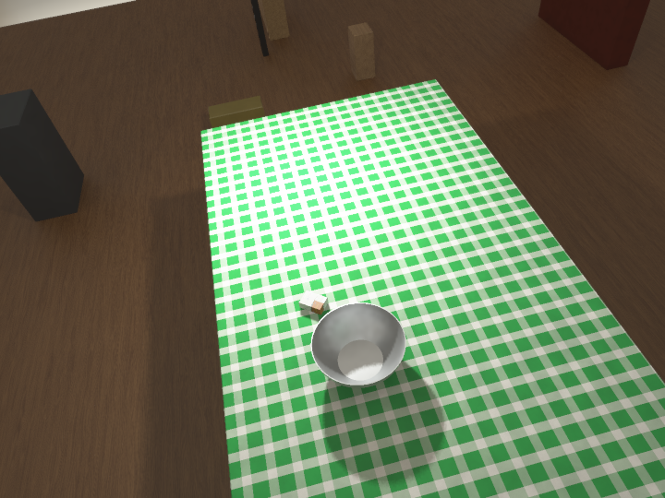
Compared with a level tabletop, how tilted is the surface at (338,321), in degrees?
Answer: 61
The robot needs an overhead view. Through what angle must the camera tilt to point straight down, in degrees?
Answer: 42
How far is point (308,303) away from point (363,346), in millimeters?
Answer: 161
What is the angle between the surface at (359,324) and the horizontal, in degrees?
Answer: 52
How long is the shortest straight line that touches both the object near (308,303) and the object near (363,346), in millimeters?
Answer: 67
